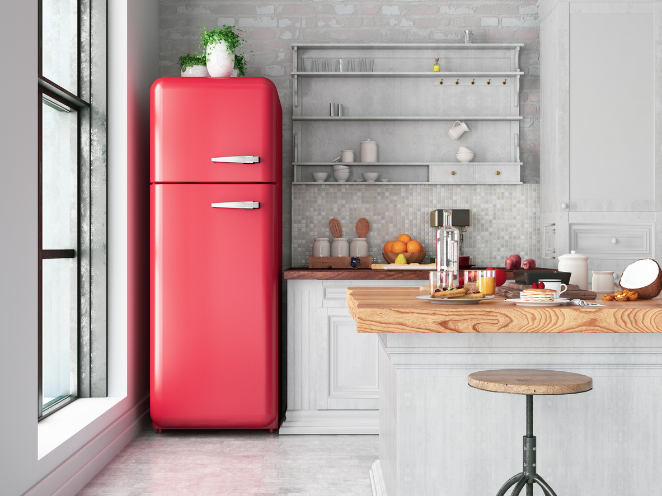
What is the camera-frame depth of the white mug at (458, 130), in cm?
378.3
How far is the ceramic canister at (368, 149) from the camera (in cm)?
375.4
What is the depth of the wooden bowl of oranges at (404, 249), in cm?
367.4
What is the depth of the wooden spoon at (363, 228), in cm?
378.9
